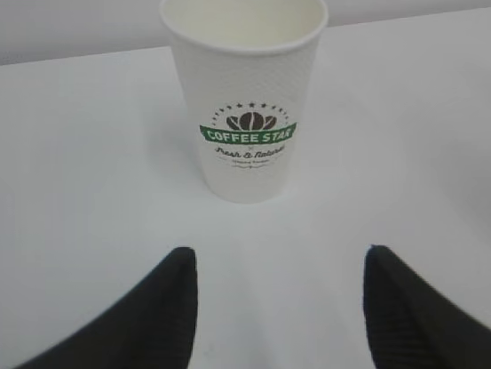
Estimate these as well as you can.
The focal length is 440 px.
Input: How far away is the paper cup @ (x=246, y=32) from the hand's fingertips? Tell me briefly.
Output: Measured at the fingertips, my distance to the paper cup @ (x=246, y=32) is 188 mm.
